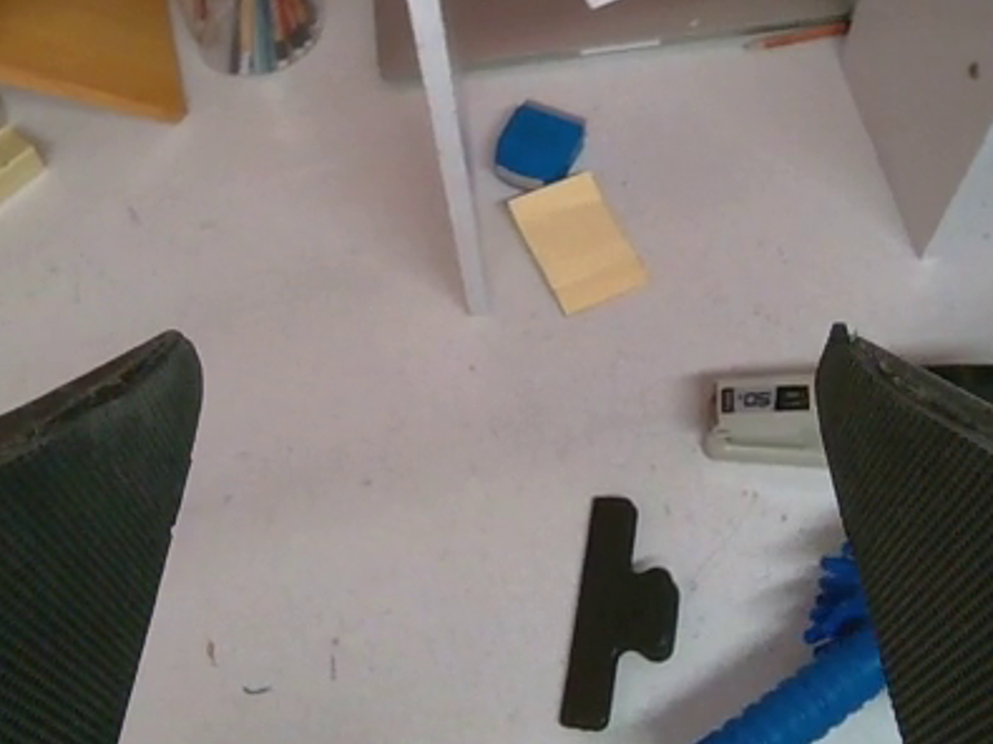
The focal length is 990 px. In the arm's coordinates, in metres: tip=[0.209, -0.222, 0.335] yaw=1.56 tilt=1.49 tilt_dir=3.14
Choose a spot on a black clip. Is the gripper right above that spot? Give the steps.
Black clip: at (627, 612)
Where the gripper would land: (543, 724)
Offset right in the image ≈ 0.038 m
Offset up in the image ≈ 0.044 m
Image right, in the arm's axes = (cos(yaw), sin(yaw)) = (cos(1.56), sin(1.56)) = (0.011, 1.000)
Image up, in the arm's axes = (-sin(yaw), cos(yaw)) = (-1.000, 0.011)
Move = offset right · image right + offset up · image up = 0.038 · (0.011, 1.000) + 0.044 · (-1.000, 0.011) = (-0.044, 0.038) m
Target = tip + move = (0.209, -0.222) + (-0.044, 0.038) = (0.165, -0.184) m
Distance to move = √((-0.044)² + 0.038²) = 0.058 m
Lined up (within 0.02 m)? 0.058 ≥ 0.02, so no
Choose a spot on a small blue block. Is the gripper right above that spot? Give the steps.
Small blue block: at (544, 142)
Where the gripper would land: (543, 724)
Offset right in the image ≈ 0.006 m
Offset up in the image ≈ 0.302 m
Image right, in the arm's axes = (cos(yaw), sin(yaw)) = (cos(1.56), sin(1.56)) = (0.011, 1.000)
Image up, in the arm's axes = (-sin(yaw), cos(yaw)) = (-1.000, 0.011)
Move = offset right · image right + offset up · image up = 0.006 · (0.011, 1.000) + 0.302 · (-1.000, 0.011) = (-0.302, 0.009) m
Target = tip + move = (0.209, -0.222) + (-0.302, 0.009) = (-0.093, -0.213) m
Distance to move = √((-0.302)² + 0.009²) = 0.302 m
Lined up (within 0.02 m)? 0.302 ≥ 0.02, so no
